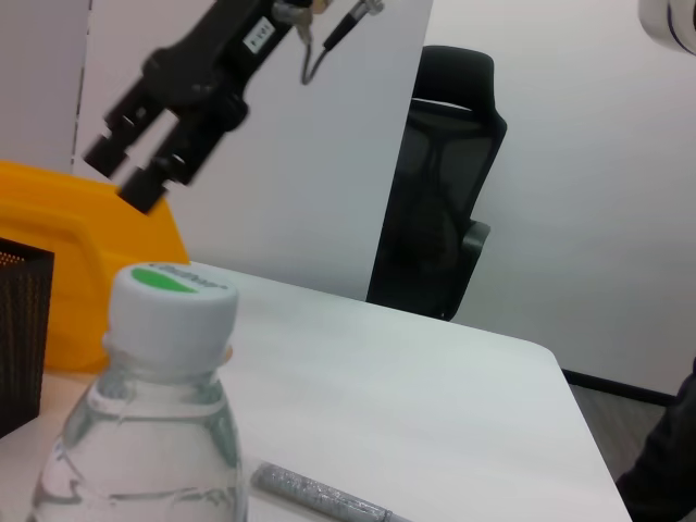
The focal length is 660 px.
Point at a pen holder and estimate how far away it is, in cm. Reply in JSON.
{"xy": [25, 265], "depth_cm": 37.6}
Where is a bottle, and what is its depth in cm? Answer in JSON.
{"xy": [146, 451], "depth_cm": 16.1}
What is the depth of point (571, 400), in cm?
63.1
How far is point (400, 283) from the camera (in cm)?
218.9
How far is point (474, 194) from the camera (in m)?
2.242
